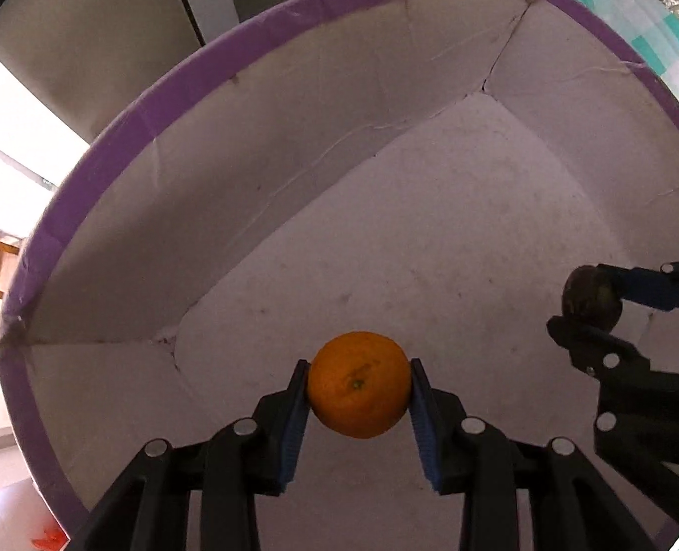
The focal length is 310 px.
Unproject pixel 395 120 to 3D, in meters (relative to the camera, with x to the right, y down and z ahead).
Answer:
(0.036, -0.104, 0.184)

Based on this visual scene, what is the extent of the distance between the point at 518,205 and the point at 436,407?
173 mm

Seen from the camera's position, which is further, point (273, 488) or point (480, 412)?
point (480, 412)

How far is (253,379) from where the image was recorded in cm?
16.9

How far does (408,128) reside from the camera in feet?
0.65

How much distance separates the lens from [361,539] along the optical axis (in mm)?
146

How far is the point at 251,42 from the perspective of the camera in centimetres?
8.0

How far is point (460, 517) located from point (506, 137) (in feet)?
0.93

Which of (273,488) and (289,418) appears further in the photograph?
(289,418)

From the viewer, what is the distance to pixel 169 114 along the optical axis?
0.08 m

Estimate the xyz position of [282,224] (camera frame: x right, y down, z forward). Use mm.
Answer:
(-36, -31, 188)

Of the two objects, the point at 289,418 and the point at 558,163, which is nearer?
the point at 289,418

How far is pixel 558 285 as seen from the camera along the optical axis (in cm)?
17.7

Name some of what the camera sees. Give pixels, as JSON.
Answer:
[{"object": "box", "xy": [272, 31]}]

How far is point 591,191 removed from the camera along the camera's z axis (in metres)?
0.18

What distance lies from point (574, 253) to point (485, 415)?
0.14m

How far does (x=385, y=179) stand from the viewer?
0.632 feet

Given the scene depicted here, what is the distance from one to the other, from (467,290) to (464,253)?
0.02 m
